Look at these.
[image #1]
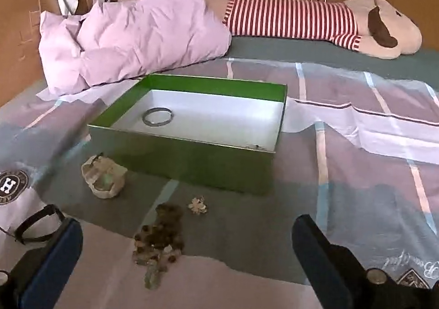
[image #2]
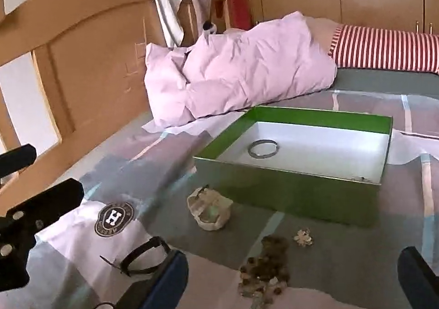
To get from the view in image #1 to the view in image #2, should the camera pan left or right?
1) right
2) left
2
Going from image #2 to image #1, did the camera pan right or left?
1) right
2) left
1
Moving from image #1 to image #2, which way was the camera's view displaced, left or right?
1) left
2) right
1
